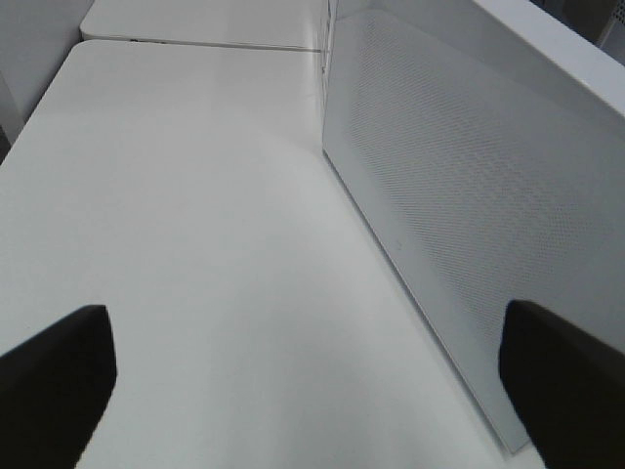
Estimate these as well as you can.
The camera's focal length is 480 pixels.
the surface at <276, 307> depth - 40.0 centimetres.
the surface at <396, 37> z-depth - 34.4 centimetres.
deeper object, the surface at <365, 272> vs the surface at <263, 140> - The surface at <263, 140>.
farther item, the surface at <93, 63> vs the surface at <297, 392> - The surface at <93, 63>.
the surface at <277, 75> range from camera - 63.4 centimetres.
